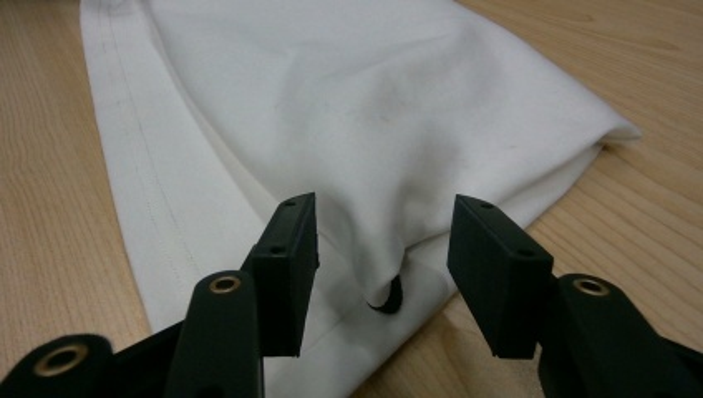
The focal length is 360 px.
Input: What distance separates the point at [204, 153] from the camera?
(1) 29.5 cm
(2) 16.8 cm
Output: 2
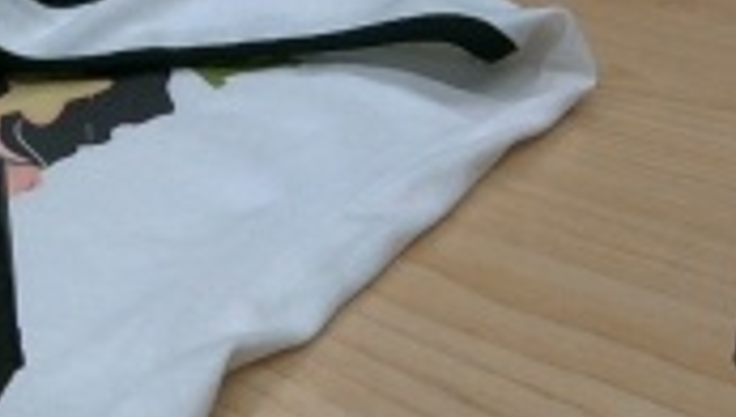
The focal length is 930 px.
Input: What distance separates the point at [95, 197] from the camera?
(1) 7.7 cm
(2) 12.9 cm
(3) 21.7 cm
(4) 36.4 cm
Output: 3
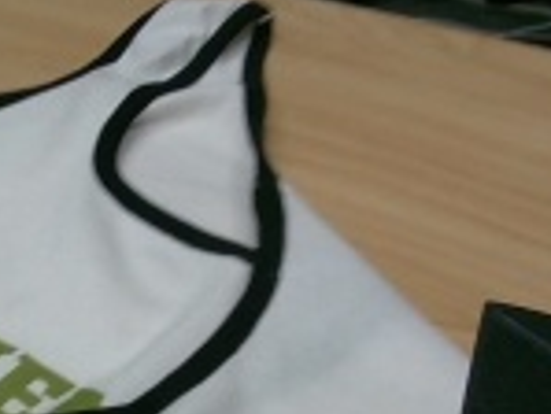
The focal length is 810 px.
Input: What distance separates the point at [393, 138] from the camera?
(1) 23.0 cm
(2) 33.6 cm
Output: 2
